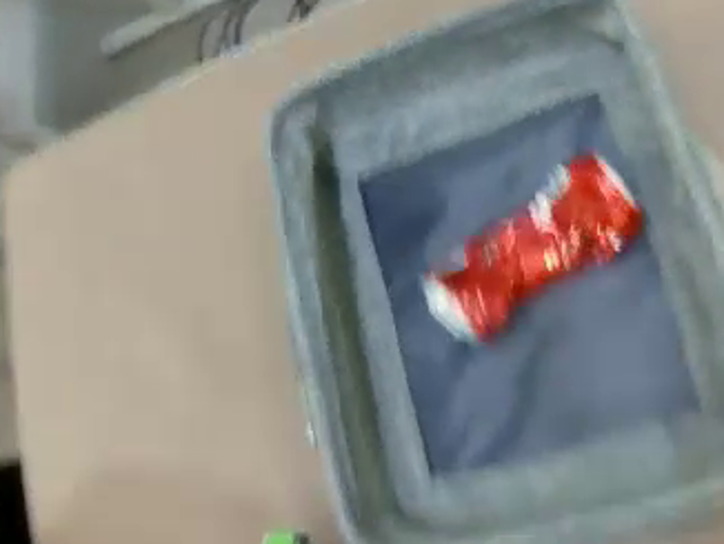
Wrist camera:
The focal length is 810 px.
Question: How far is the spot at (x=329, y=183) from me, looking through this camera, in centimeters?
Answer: 50.5 centimeters

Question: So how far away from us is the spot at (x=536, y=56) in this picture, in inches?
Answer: 18.1 inches

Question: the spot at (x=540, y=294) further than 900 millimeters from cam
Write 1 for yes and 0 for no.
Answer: 0

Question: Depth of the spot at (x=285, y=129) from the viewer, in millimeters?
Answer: 475 millimeters

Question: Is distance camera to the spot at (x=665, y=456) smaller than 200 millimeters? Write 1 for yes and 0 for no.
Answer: 0

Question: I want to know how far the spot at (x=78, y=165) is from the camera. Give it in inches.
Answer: 25.3 inches

